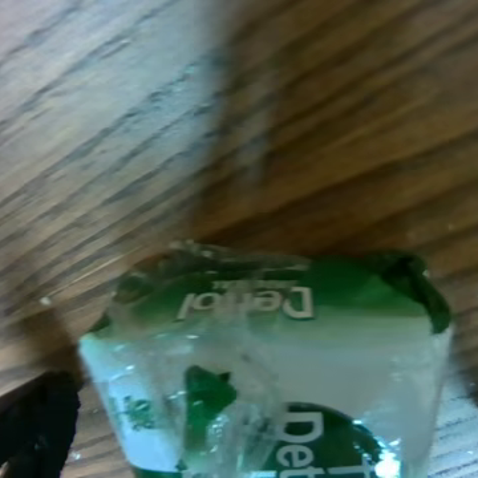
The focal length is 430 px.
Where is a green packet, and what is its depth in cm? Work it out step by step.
Position in the image: (266, 356)
Endpoints: (84, 360), (445, 360)
Span in pixels = 445 − 84 = 361 px
Real span ≈ 5.3 cm
Depth = focal length × real span ÷ span in pixels = 430 × 5.3 ÷ 361 = 6.3 cm
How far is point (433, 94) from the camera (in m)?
0.07
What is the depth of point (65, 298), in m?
0.09
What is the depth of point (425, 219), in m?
0.08
